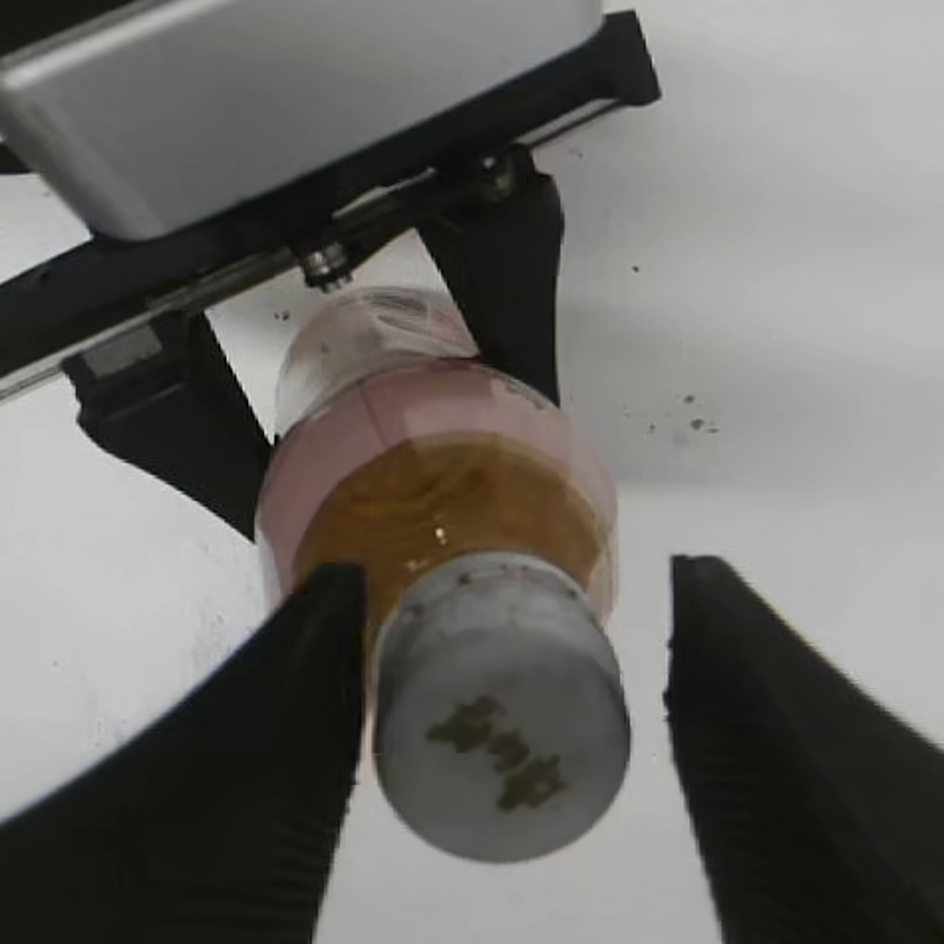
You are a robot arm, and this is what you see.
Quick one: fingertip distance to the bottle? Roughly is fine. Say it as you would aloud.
three centimetres

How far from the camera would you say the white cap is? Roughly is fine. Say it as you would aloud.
eleven centimetres

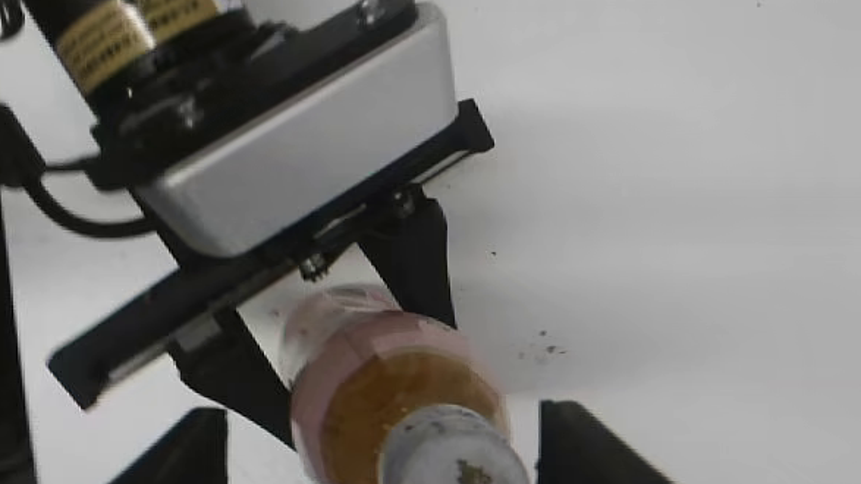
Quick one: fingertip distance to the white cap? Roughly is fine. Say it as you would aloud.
three centimetres

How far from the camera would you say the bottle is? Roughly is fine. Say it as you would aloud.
sixteen centimetres

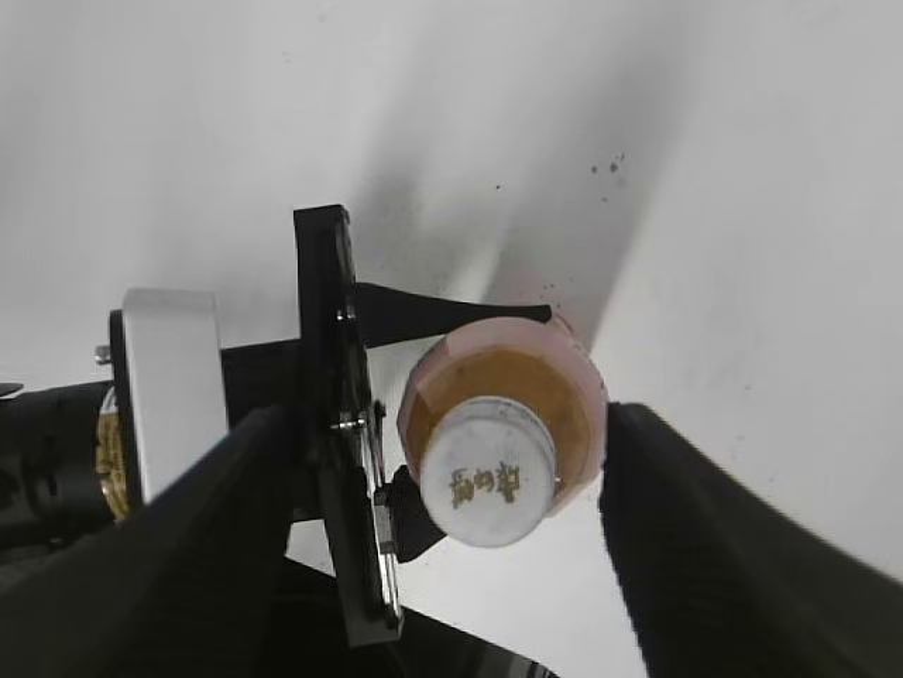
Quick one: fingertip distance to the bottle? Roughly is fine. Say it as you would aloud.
four centimetres

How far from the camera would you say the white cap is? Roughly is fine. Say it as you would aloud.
fifteen centimetres

